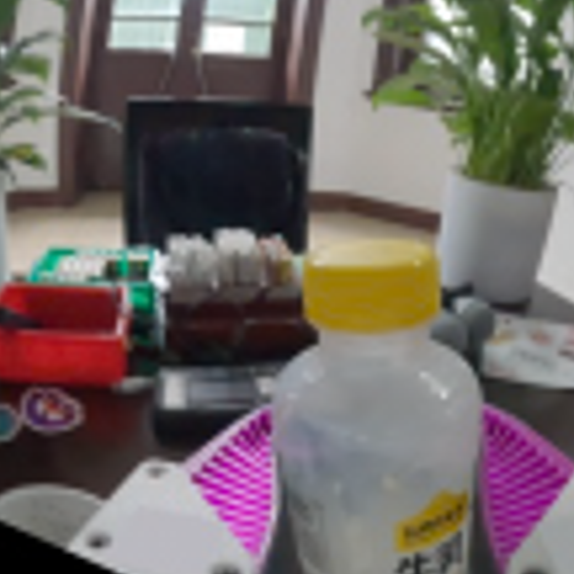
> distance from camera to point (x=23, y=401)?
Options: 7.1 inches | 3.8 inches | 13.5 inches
13.5 inches
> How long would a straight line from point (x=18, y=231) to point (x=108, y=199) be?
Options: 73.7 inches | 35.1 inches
35.1 inches
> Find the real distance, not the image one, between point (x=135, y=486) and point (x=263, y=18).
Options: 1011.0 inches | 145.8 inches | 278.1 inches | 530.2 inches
145.8 inches
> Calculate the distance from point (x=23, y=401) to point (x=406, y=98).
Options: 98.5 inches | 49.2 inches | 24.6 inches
24.6 inches
